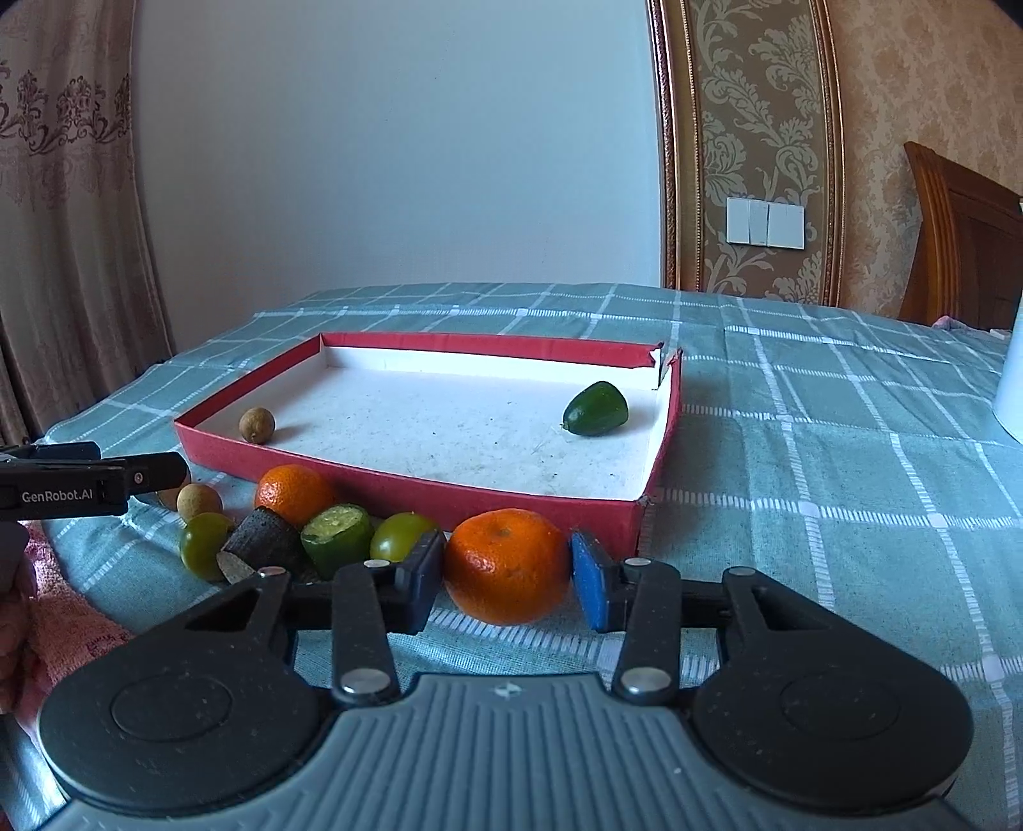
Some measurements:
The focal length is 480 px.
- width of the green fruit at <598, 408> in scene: 29 mm
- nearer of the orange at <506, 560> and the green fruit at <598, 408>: The orange
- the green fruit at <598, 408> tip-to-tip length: 42 mm
